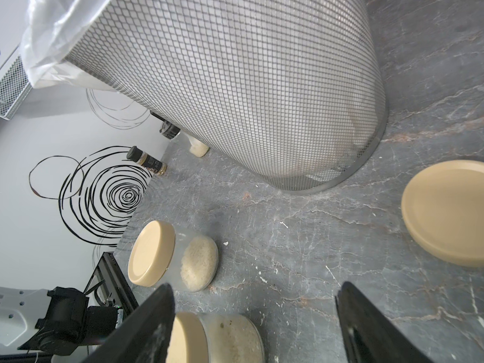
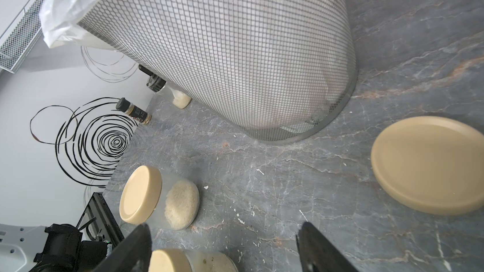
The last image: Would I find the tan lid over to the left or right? right
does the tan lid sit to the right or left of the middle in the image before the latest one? right
